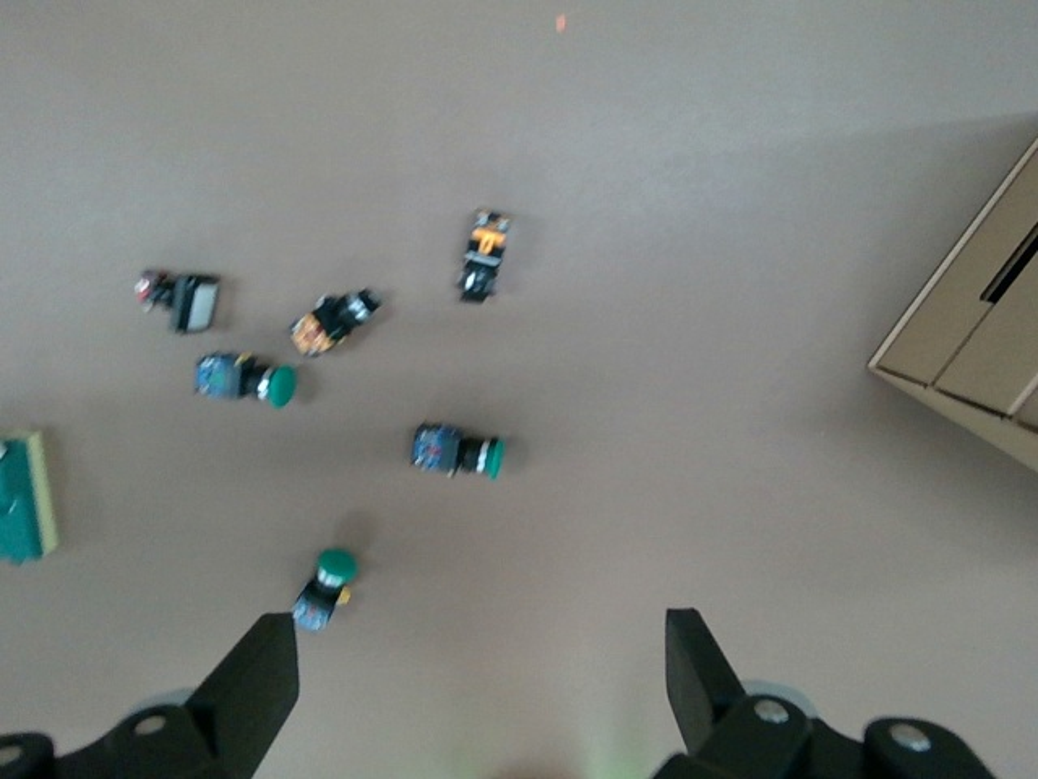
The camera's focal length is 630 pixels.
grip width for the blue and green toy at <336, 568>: 0.039 metres
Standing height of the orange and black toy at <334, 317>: 0.027 metres
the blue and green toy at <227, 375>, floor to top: 0.033 metres
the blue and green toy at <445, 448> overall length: 0.080 metres
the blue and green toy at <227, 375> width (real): 0.039 metres
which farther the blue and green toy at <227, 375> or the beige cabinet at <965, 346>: the blue and green toy
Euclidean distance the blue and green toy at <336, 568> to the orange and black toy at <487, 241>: 0.333 metres
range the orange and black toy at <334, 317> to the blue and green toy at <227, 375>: 0.110 metres
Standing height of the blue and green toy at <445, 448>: 0.031 metres
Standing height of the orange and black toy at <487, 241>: 0.035 metres
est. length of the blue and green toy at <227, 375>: 0.084 metres
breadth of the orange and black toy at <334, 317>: 0.036 metres
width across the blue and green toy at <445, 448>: 0.040 metres
